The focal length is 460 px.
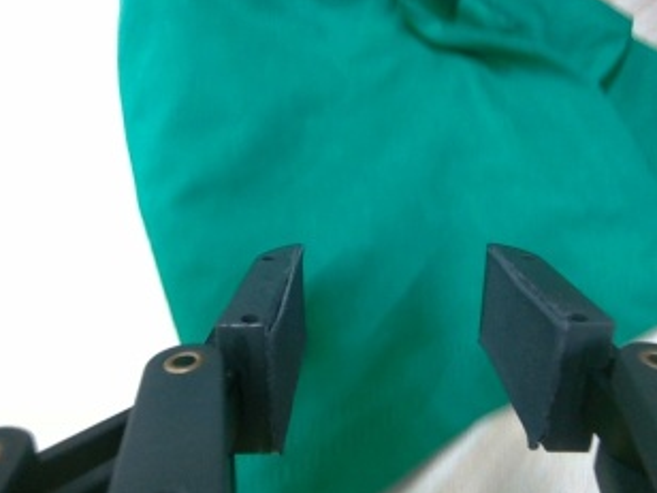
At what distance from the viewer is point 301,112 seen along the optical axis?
0.160 metres

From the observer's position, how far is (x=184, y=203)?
13.7 cm

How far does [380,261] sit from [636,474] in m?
0.077

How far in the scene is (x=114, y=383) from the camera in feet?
0.459

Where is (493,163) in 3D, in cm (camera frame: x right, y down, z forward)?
(5.3, -2.7, 14.6)

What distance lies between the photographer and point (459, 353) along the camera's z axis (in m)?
0.113

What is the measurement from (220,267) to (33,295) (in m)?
0.074

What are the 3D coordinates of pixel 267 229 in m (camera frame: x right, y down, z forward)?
(-0.017, -0.005, 0.135)

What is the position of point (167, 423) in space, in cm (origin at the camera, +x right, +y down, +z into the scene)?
(-1.9, 2.1, 5.7)

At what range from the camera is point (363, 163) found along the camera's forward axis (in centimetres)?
14.8

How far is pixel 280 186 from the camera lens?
0.143 m

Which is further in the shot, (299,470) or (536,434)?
(299,470)

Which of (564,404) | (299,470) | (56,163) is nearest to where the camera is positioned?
(564,404)

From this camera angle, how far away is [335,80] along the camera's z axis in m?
0.167

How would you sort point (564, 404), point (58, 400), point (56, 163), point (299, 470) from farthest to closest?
point (56, 163), point (58, 400), point (299, 470), point (564, 404)

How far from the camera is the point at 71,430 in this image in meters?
0.135

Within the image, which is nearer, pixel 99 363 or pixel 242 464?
pixel 242 464

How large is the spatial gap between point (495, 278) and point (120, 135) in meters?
0.153

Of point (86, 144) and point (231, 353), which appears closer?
point (231, 353)

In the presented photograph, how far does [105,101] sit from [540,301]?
0.183 meters

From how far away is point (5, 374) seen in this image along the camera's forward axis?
0.478ft

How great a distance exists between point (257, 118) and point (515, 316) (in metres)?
0.107

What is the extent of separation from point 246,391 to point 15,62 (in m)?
0.208
